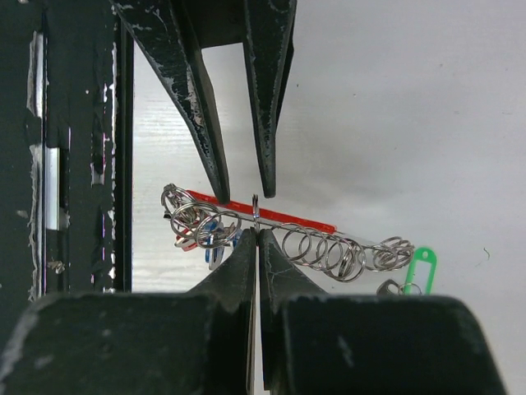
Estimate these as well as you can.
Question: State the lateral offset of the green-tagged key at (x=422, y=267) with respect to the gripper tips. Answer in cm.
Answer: right: 13.8 centimetres

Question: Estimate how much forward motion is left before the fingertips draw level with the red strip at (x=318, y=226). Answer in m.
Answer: 0.071 metres

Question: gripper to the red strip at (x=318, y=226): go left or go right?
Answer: right

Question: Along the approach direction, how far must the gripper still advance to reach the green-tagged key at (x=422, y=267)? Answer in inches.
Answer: 1.7 inches

